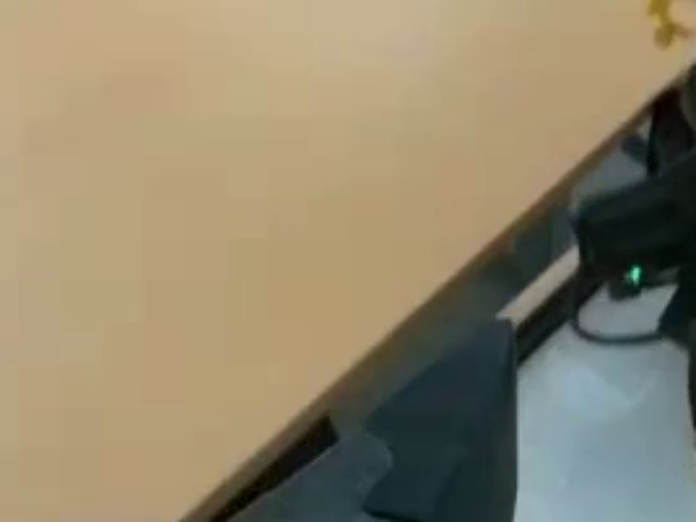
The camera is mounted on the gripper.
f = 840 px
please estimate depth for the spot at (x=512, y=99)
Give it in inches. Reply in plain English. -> The distance from the camera to the spot at (x=512, y=99) is 32.1 inches.
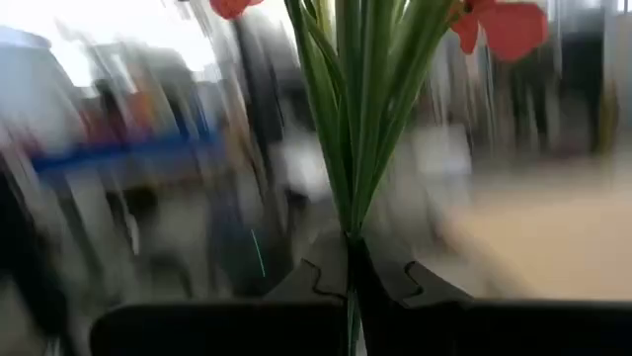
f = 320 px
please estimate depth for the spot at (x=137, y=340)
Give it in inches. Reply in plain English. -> The distance from the camera to the spot at (x=137, y=340) is 1.4 inches.
